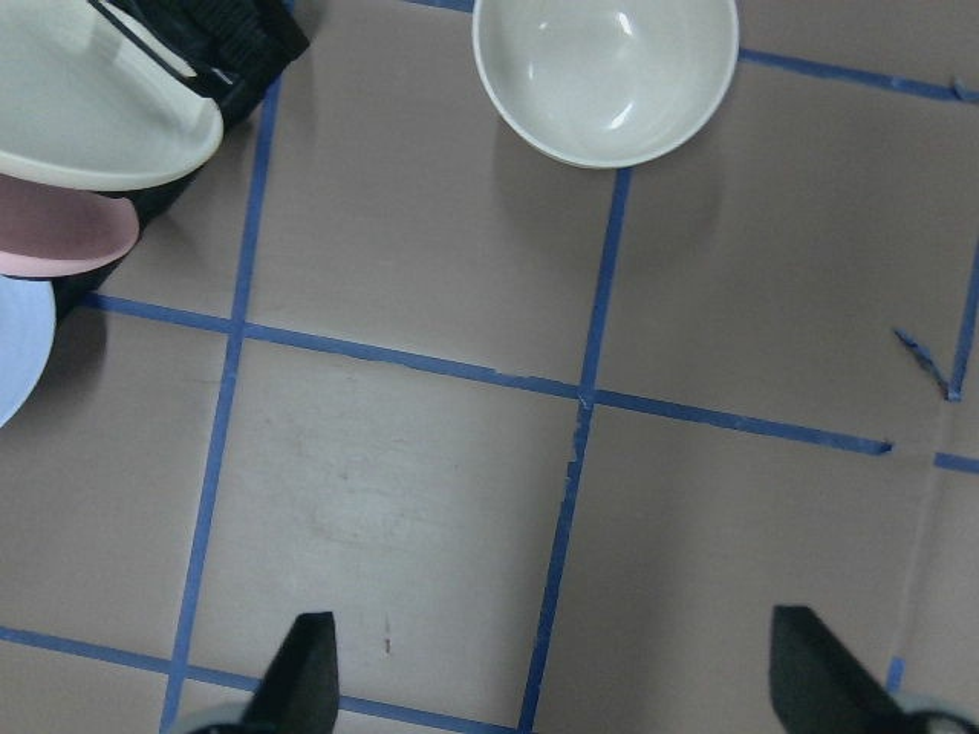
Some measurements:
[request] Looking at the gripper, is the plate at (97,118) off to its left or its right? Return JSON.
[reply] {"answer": "left"}
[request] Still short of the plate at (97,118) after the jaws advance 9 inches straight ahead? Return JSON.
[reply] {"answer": true}
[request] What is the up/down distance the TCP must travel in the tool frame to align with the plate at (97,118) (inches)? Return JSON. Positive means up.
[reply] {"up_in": 7.1}
